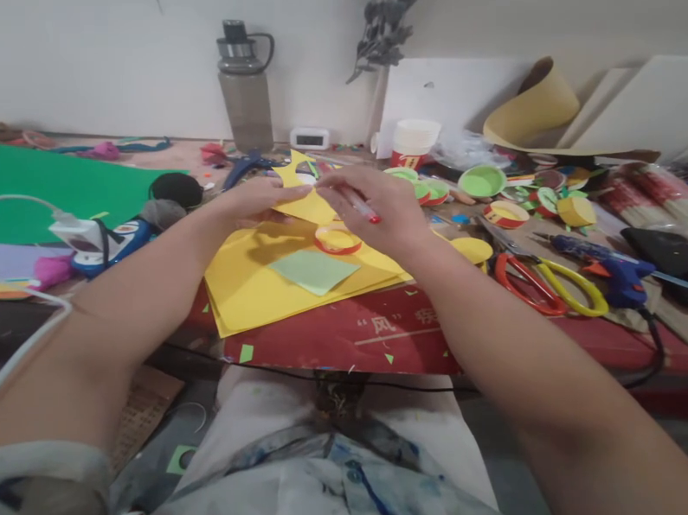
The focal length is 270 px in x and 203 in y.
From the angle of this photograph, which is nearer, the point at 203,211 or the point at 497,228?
the point at 203,211

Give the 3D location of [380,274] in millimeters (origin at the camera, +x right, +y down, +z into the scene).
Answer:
(41, 26, 328)

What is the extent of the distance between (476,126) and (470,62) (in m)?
0.132

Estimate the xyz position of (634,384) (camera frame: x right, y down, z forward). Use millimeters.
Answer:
(284, 165, 311)

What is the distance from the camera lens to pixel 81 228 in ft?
0.806

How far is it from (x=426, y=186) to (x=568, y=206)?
20.7 centimetres

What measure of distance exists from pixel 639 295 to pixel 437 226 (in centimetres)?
22.5

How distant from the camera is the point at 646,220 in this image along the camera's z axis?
0.469 meters

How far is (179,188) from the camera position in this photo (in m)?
0.388

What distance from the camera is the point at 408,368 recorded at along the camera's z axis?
0.269 meters

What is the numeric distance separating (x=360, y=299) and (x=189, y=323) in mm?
225

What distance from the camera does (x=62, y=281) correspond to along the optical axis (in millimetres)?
287

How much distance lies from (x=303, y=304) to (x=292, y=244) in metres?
0.114

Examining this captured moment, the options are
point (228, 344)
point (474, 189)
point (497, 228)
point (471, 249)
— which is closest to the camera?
point (228, 344)

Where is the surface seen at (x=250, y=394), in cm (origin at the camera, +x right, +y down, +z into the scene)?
(-15.3, 29.4, 43.8)

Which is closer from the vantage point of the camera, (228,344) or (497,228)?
(228,344)

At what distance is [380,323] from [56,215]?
347 millimetres

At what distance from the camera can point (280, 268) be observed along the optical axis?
31.9 centimetres

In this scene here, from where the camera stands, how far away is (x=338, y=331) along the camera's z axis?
26.8 centimetres

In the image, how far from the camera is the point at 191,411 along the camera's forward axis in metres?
0.840

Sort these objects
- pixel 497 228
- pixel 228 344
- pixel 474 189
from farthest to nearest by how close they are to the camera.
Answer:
pixel 474 189
pixel 497 228
pixel 228 344

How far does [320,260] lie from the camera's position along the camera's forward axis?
13.21 inches
